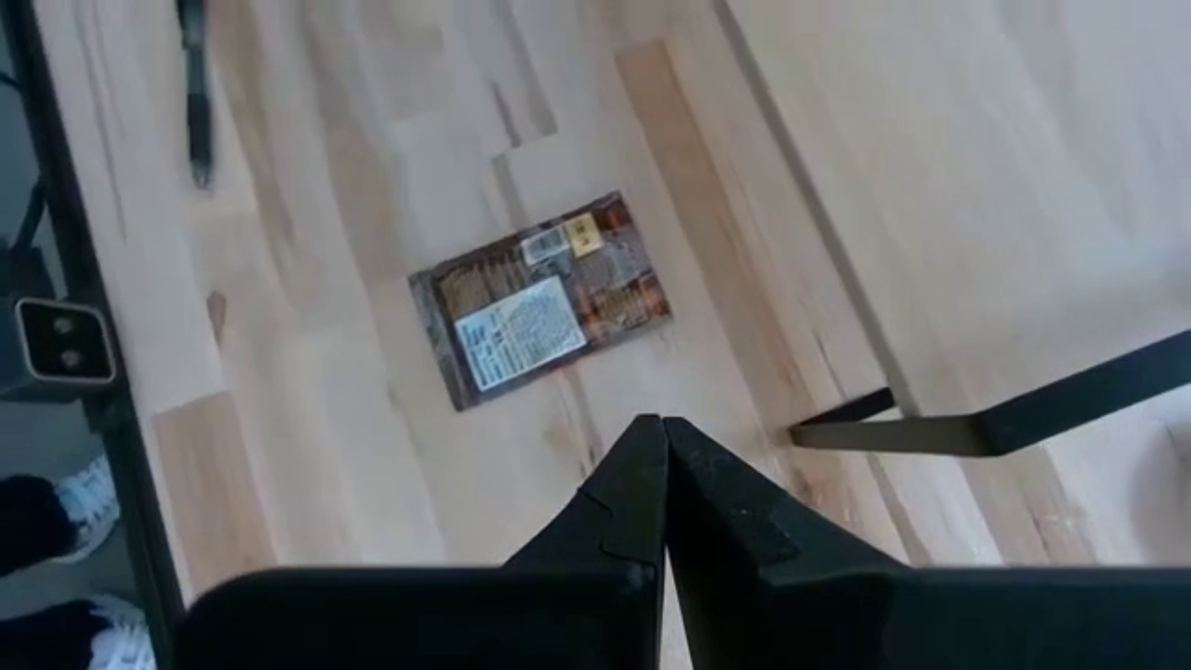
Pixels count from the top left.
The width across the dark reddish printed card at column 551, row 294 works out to 7.6 centimeters.
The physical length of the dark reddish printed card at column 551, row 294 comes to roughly 12.4 centimeters.
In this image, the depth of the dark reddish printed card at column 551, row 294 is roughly 31.9 centimeters.
